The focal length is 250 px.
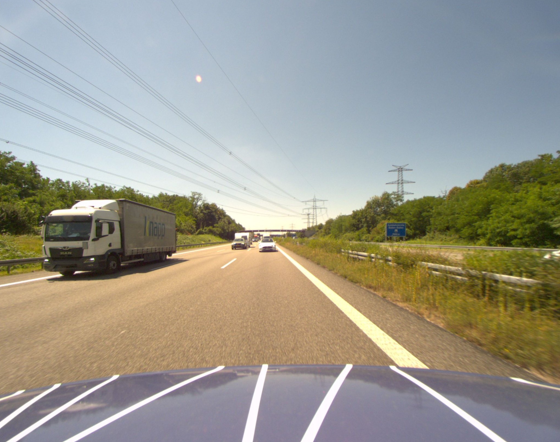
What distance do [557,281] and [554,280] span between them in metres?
0.33

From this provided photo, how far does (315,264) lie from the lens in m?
14.3

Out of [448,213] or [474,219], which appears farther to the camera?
[448,213]

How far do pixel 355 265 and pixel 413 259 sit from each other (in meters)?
3.59

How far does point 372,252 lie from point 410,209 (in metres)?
57.5

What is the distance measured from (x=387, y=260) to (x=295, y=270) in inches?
177

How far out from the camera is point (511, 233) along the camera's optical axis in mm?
30824

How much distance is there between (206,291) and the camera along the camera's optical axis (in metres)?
7.59

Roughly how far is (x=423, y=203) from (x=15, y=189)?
79.0 metres

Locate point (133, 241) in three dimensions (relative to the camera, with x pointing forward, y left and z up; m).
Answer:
(13.02, 8.00, -1.13)

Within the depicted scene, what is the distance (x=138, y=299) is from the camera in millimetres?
6693

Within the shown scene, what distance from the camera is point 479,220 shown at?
4019cm

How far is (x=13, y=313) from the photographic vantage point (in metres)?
5.46

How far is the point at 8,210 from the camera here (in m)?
21.4

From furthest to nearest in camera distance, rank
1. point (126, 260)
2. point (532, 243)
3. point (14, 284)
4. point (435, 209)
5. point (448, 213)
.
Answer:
point (435, 209) → point (448, 213) → point (532, 243) → point (126, 260) → point (14, 284)

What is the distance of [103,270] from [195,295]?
6.43m

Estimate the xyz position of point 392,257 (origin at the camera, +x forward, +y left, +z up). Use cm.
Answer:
(857, -376, -127)

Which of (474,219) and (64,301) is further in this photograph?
(474,219)

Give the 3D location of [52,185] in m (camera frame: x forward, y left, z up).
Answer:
(48.14, 46.10, 7.13)

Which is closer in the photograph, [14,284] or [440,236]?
[14,284]

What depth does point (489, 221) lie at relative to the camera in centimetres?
3650

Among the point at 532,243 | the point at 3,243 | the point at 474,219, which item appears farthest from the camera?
the point at 474,219

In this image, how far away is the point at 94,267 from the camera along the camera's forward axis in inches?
402
